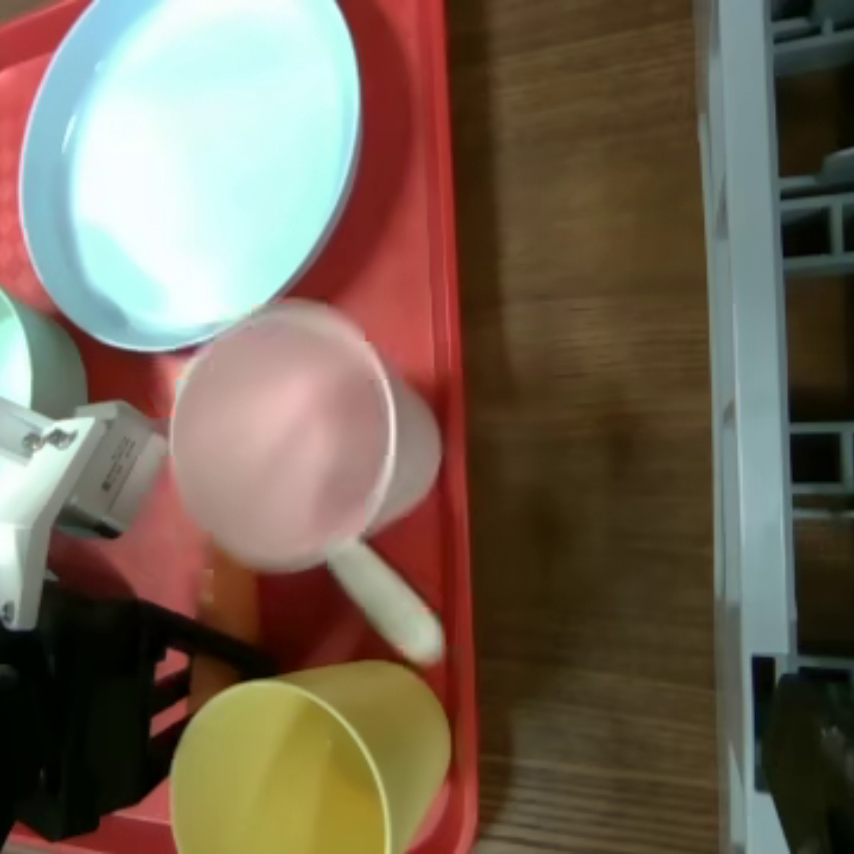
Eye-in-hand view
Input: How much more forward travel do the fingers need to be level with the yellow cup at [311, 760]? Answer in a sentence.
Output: Moving straight along its axis, the tool tip reaches the level of the yellow cup at [311, 760] after 141 mm.
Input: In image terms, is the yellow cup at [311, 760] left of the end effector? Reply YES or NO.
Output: YES
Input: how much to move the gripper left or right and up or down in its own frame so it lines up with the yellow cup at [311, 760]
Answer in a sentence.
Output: To line the gripper up with the yellow cup at [311, 760] in its own frame, it should move 33 mm to the left and 167 mm down.
